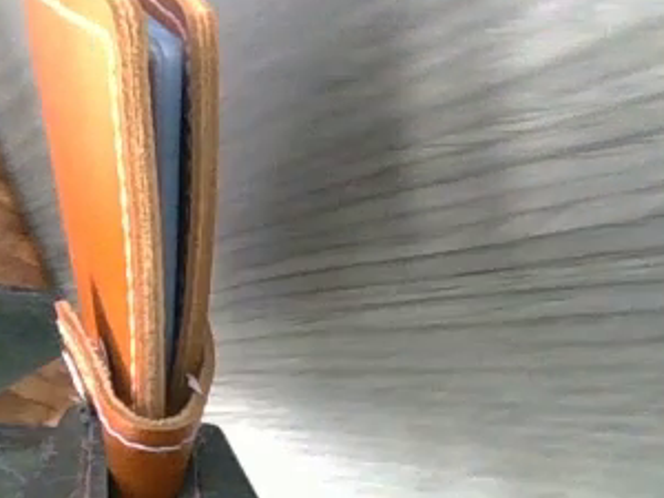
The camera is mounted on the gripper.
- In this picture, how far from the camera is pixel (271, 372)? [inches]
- 7.5 inches
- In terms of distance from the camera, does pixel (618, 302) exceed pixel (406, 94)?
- no
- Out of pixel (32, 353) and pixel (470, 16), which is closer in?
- pixel (470, 16)
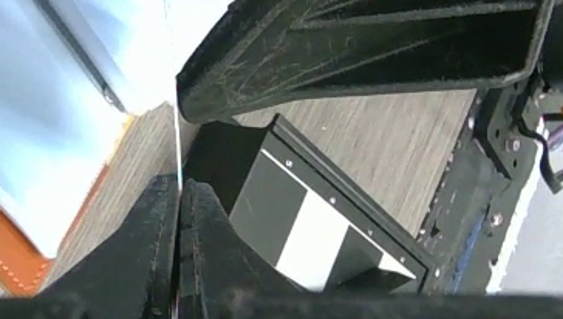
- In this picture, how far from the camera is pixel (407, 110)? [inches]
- 16.0 inches
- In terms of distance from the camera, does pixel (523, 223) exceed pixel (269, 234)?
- yes
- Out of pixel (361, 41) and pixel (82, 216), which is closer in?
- pixel (361, 41)
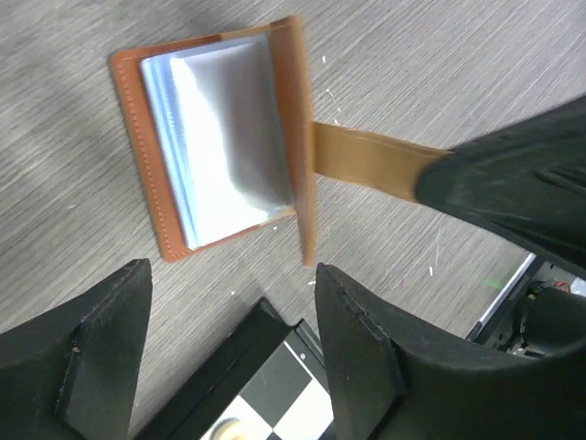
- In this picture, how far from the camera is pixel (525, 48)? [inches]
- 15.8 inches
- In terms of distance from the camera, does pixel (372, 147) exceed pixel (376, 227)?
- no
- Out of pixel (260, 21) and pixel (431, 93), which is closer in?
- pixel (260, 21)
